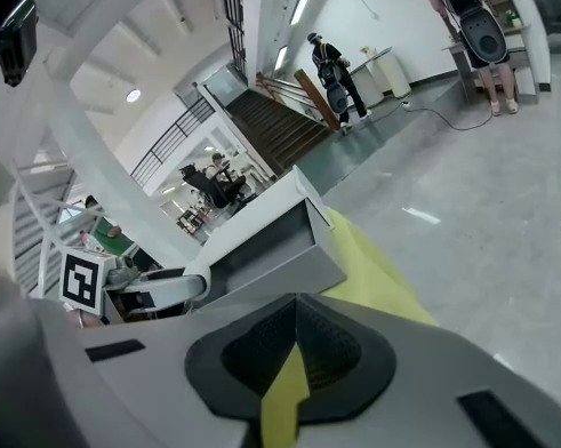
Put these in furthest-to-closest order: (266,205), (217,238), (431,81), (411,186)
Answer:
(431,81) > (411,186) > (217,238) > (266,205)

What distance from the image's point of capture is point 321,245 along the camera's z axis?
15.5 cm

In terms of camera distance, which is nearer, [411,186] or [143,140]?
[411,186]

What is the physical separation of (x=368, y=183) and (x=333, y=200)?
37.5 centimetres

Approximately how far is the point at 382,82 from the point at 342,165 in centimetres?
235.6

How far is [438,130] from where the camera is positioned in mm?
1178

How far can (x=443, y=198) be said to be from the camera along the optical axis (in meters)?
0.804

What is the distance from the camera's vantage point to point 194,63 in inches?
187.17

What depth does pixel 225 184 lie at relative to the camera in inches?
103.59

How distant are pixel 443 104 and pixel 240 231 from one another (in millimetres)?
2259

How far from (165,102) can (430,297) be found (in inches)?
338.49

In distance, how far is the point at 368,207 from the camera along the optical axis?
4.182 ft

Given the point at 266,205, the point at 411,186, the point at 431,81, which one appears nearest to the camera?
the point at 266,205

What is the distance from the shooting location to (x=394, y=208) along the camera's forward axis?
107.0 centimetres

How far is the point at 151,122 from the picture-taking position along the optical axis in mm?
5407

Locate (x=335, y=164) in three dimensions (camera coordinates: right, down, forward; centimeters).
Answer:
(57.7, -63.4, 169.8)

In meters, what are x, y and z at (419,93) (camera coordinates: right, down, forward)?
(1.850, -1.740, 1.494)

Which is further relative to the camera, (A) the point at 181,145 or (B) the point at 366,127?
(A) the point at 181,145

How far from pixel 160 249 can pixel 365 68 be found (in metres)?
3.850

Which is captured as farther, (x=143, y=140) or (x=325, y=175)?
(x=143, y=140)

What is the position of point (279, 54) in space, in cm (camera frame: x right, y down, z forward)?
(-13.5, -420.9, 316.7)

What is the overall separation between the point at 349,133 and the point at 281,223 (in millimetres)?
2496

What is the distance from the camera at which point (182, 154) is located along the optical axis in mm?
5863
